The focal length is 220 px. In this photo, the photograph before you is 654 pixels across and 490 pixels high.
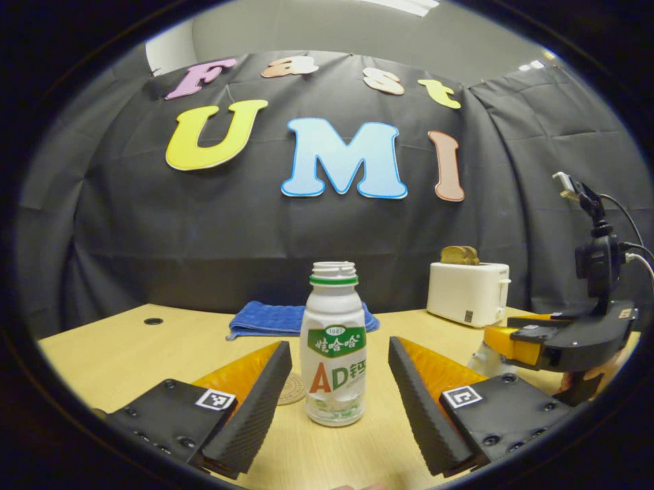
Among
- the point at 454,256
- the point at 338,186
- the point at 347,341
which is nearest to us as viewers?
the point at 347,341

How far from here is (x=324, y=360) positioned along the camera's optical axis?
0.535 feet

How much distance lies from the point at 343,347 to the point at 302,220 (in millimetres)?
485

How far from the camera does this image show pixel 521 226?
69.5cm

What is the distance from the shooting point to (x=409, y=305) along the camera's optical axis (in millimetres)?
650

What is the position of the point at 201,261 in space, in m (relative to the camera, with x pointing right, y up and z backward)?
(-0.369, -0.054, -0.566)

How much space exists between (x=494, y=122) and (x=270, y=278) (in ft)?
4.389

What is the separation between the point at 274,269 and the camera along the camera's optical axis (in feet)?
1.963

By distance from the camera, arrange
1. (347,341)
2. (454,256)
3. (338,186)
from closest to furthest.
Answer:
(347,341)
(454,256)
(338,186)

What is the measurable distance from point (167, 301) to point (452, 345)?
0.826 metres

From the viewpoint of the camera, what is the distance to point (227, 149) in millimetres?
579

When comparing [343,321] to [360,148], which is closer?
[343,321]

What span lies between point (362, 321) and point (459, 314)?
0.446 meters

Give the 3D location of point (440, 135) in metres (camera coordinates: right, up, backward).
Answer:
(0.460, 0.518, -0.700)

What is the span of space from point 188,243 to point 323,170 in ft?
1.577

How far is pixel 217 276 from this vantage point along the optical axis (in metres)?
0.577

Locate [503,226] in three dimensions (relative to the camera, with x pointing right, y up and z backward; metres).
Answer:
(0.733, 0.094, -0.685)

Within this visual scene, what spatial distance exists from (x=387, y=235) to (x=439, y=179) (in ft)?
1.074

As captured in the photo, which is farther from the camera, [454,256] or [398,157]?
[398,157]

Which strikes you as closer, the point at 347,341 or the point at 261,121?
the point at 347,341

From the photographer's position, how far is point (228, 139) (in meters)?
0.581

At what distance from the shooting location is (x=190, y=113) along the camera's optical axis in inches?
21.97

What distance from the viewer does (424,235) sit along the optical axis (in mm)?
670
